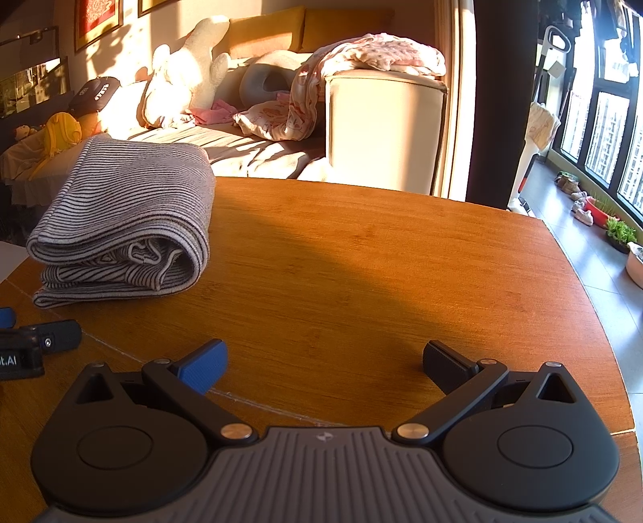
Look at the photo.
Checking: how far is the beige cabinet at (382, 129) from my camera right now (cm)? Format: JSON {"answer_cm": 54.2}
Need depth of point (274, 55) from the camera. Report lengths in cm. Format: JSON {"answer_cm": 95.2}
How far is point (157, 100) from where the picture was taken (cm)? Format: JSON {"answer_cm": 110.1}
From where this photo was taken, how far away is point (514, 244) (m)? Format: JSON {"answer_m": 0.246}
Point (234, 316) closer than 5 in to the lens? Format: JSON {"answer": false}
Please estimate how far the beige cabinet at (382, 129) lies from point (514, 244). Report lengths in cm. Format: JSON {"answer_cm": 39.9}
